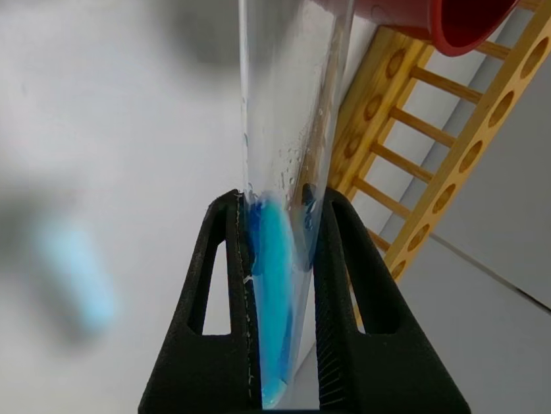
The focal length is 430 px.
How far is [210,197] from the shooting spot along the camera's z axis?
0.25m

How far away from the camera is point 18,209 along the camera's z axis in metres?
0.16

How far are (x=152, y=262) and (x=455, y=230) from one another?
0.35m

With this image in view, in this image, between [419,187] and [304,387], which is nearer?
[419,187]

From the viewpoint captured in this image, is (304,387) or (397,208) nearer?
(397,208)

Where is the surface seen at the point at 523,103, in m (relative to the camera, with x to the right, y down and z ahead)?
(0.235, -0.098, 0.429)

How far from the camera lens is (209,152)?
230 mm

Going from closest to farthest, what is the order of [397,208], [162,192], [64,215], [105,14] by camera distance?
[105,14] → [64,215] → [162,192] → [397,208]

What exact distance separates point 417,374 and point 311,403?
1.877 ft

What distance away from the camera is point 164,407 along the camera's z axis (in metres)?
0.07

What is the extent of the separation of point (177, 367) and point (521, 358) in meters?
0.46

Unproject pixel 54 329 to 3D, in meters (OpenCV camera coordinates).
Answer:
(-0.116, 0.064, 0.214)

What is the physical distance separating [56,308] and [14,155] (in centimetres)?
9.1

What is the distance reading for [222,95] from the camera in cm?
21.4

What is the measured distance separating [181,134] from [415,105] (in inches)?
9.87

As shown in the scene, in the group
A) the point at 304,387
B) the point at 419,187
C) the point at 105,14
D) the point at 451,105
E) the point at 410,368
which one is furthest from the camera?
the point at 304,387

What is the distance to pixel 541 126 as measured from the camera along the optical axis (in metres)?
0.42

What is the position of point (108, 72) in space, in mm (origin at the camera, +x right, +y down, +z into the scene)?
(-64, -52, 162)

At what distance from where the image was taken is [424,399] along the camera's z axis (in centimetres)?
7.7

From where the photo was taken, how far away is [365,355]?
0.09 meters

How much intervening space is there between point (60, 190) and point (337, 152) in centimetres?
18.9

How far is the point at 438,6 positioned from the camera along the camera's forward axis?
0.434ft

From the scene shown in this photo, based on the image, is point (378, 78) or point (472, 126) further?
point (378, 78)
